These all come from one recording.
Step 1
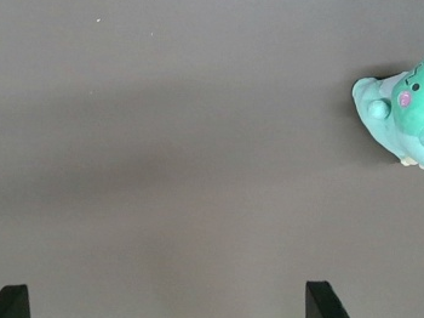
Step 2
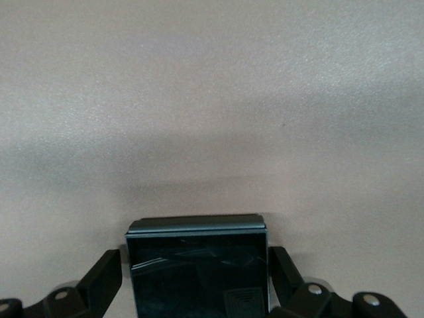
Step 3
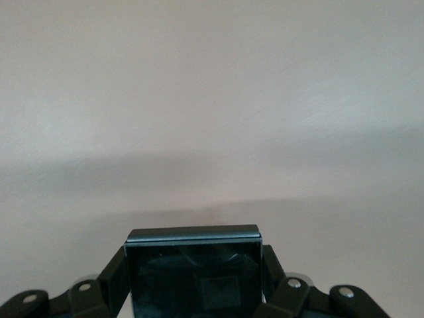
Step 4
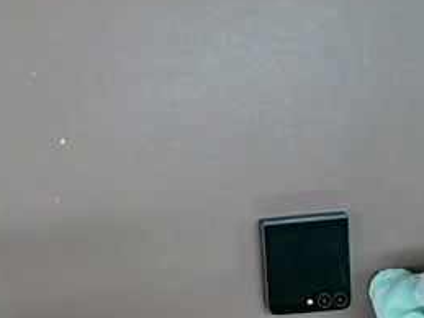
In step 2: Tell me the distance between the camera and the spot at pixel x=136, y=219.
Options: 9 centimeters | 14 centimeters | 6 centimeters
14 centimeters

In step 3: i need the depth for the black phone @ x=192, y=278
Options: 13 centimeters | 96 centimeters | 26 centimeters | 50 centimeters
13 centimeters

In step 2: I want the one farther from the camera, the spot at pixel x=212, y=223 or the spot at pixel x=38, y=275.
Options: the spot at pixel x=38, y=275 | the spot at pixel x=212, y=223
the spot at pixel x=38, y=275

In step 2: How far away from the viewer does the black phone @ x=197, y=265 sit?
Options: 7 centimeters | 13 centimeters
13 centimeters

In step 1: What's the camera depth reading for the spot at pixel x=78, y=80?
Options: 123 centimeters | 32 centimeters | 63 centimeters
63 centimeters

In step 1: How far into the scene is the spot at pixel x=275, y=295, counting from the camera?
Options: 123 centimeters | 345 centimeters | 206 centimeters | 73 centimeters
73 centimeters

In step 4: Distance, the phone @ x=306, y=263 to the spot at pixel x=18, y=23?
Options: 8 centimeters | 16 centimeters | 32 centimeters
32 centimeters

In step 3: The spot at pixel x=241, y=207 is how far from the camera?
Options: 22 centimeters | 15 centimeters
22 centimeters

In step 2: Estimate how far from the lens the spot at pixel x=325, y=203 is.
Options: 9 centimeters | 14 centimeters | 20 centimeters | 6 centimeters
14 centimeters

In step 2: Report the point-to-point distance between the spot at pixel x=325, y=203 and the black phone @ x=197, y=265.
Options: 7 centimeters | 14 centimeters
7 centimeters

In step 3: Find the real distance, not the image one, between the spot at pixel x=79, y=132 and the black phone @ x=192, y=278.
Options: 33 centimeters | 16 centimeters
16 centimeters

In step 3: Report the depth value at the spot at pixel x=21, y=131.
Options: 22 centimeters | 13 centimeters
22 centimeters

